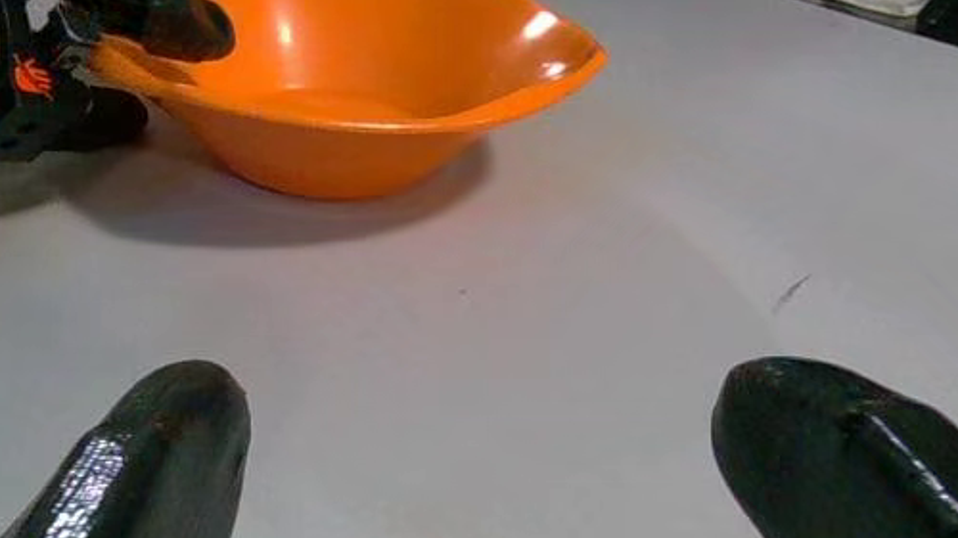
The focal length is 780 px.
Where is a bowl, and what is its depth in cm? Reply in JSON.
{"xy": [370, 64], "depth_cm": 35.2}
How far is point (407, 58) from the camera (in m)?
0.35
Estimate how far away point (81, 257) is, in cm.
23.8
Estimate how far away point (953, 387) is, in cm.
23.9
